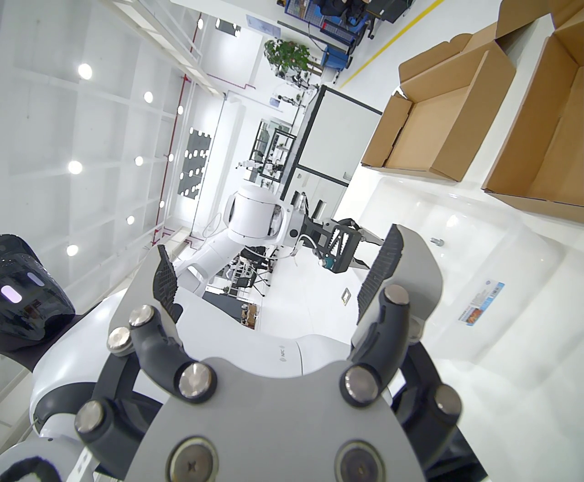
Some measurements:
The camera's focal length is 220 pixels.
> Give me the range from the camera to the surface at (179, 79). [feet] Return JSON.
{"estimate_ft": 15.8}
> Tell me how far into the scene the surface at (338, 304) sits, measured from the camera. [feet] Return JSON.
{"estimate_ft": 6.8}
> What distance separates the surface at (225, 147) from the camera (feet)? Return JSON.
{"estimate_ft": 18.2}
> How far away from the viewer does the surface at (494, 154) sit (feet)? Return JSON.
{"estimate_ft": 1.1}
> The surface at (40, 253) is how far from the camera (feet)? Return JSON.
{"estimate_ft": 10.4}
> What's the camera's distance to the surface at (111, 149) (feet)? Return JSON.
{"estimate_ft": 12.4}
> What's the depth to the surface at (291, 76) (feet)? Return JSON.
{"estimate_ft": 15.0}
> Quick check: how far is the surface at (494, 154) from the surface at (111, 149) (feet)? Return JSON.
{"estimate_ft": 16.5}
